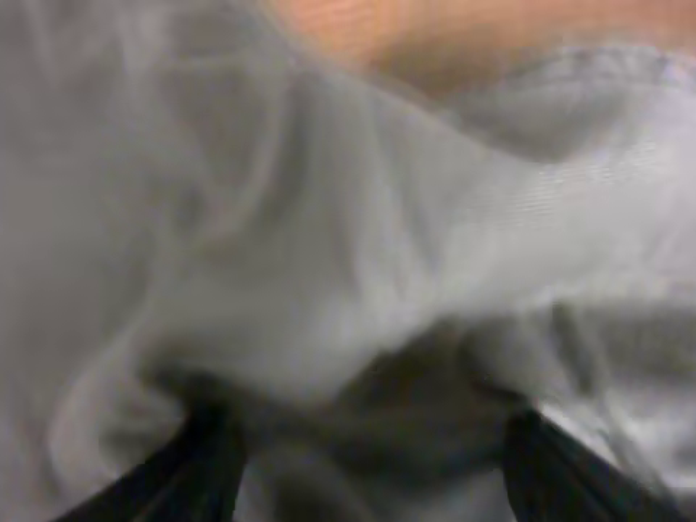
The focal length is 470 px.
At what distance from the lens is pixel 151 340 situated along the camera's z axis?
10.3 centimetres

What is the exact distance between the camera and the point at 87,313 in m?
0.113

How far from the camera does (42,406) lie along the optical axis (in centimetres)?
11.2

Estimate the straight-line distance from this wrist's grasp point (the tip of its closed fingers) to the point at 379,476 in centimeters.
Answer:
1.3

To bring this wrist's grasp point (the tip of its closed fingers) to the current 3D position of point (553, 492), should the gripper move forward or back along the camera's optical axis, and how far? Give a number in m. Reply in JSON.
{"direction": "back", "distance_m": 0.025}

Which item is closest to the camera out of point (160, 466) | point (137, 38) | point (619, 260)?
point (160, 466)

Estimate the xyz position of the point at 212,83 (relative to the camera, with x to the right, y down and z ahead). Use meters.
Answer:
(-0.032, -0.043, 0.115)

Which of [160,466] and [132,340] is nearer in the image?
[160,466]

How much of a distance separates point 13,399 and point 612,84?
0.154 m

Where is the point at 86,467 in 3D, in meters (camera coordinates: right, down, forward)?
(-0.058, 0.046, 0.107)

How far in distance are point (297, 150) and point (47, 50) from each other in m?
0.073

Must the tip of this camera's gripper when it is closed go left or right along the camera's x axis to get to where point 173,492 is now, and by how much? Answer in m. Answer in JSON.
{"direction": "left", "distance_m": 0.029}

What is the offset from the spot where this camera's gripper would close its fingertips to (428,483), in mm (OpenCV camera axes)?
(12, 13, 4)

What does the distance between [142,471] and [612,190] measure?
0.102m

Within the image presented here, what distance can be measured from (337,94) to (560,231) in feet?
0.191

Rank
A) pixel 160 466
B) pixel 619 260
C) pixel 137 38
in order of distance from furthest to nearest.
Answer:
pixel 137 38
pixel 619 260
pixel 160 466

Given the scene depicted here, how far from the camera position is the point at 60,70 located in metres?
0.121

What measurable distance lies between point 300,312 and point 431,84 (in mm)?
60

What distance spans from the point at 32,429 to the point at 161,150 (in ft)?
0.234

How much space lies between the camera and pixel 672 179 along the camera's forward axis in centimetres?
9.7

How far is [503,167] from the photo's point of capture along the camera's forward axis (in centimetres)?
10.1

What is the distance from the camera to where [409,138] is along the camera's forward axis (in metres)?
0.104

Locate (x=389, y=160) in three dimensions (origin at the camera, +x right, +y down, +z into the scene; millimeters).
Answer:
(9, -22, 103)

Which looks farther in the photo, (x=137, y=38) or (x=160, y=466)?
(x=137, y=38)

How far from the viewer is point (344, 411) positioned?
102 millimetres

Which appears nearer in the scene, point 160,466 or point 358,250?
point 160,466

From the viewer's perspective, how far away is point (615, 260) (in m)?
0.097
